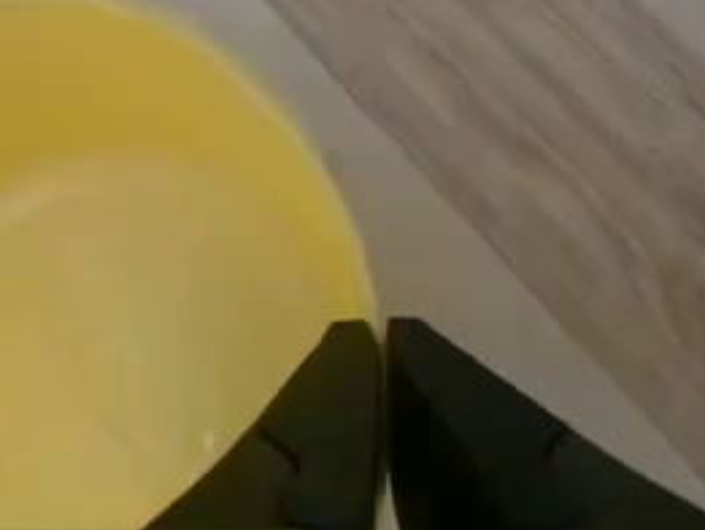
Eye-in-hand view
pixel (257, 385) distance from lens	14.4 cm
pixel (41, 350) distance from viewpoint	15.5 cm
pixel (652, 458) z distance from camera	14.0 cm
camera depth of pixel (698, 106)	14.4 cm
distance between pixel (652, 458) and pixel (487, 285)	3.7 cm
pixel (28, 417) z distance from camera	15.4 cm
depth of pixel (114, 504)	15.0 cm
